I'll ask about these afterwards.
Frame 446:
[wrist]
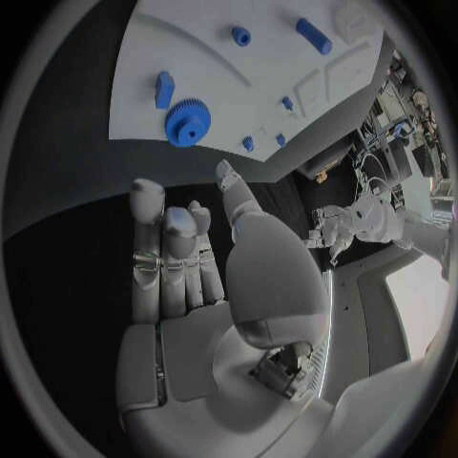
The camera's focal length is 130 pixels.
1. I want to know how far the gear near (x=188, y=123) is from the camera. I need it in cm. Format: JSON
{"value_cm": 12.4}
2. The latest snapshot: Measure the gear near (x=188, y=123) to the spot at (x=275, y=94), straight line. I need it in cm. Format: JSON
{"value_cm": 13.9}
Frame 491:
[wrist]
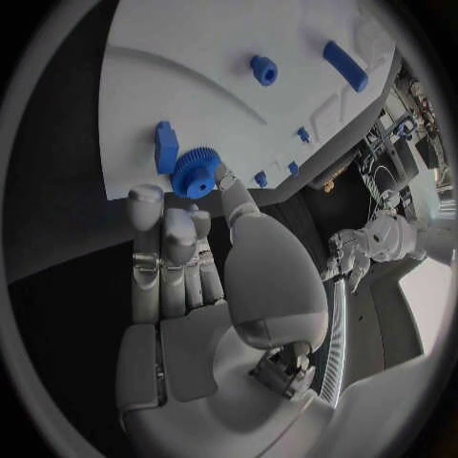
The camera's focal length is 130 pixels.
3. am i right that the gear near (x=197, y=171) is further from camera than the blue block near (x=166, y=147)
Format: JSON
{"value": true}
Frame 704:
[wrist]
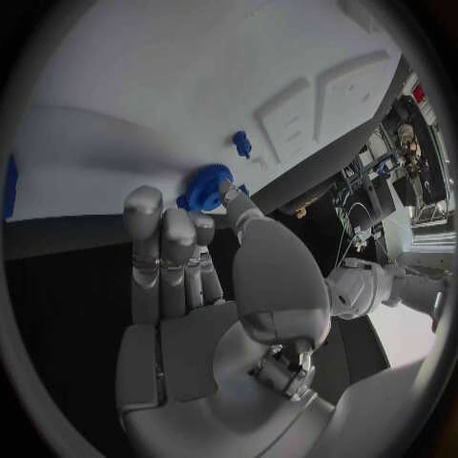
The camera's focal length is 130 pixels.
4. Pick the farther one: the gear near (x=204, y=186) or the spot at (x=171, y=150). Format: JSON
{"value": "gear near (x=204, y=186)"}
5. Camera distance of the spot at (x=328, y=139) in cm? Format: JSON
{"value_cm": 15.2}
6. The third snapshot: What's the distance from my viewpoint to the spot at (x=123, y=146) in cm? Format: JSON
{"value_cm": 6.5}
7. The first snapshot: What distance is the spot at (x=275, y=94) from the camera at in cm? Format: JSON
{"value_cm": 14.7}
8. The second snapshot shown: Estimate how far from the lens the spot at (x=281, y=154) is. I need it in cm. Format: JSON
{"value_cm": 19.6}
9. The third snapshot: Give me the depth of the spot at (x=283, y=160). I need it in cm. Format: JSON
{"value_cm": 16.7}
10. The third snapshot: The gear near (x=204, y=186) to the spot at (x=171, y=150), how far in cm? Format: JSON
{"value_cm": 5.1}
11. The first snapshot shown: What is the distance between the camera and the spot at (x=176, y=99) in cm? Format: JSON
{"value_cm": 10.7}
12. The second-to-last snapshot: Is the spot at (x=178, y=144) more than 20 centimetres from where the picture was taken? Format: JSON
{"value": false}
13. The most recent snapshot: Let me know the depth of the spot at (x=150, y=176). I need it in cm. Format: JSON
{"value_cm": 10.5}
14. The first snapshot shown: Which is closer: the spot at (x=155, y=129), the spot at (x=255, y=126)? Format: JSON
{"value": "spot at (x=155, y=129)"}
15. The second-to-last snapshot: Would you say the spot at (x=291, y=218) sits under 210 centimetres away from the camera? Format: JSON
{"value": true}
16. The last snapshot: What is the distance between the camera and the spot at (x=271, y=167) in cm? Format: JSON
{"value_cm": 18.9}
